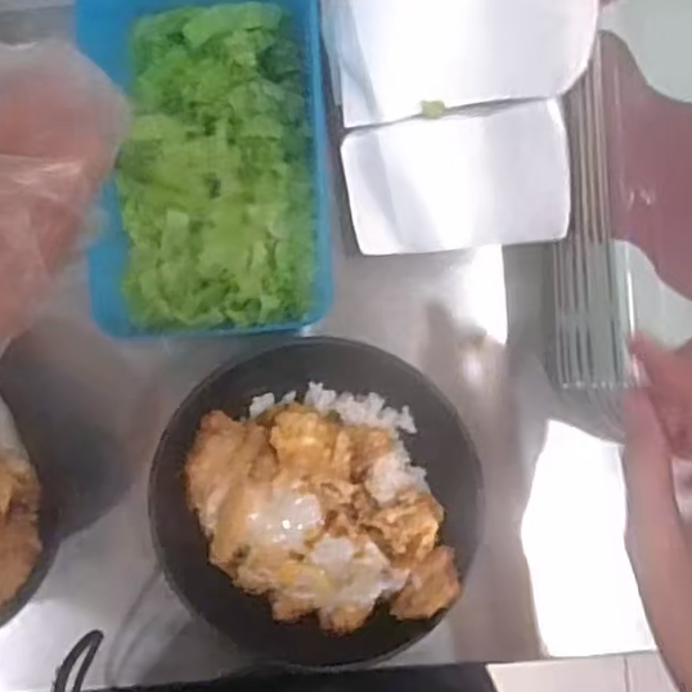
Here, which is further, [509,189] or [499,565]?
[499,565]

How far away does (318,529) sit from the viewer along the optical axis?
0.447 metres

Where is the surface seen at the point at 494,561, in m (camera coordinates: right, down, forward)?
(0.098, 0.147, 0.552)

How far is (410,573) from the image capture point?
44.9 centimetres

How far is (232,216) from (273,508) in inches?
6.55

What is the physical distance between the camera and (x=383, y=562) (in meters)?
0.448

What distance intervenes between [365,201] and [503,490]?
8.28 inches

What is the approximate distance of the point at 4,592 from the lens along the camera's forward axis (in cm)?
43.7

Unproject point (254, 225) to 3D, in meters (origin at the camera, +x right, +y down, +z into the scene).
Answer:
(-0.053, -0.065, 0.462)

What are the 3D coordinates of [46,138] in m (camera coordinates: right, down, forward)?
(-0.108, -0.073, 0.290)

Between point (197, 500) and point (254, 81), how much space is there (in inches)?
9.88

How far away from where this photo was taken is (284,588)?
0.452m

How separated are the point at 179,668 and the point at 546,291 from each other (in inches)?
13.21

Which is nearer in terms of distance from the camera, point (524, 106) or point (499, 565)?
point (524, 106)

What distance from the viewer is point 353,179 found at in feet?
1.585

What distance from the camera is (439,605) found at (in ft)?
1.463

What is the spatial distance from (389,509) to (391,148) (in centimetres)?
20.2

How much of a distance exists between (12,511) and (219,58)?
0.299m

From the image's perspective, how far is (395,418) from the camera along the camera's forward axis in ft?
1.587

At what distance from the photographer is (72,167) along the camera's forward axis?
0.292 meters
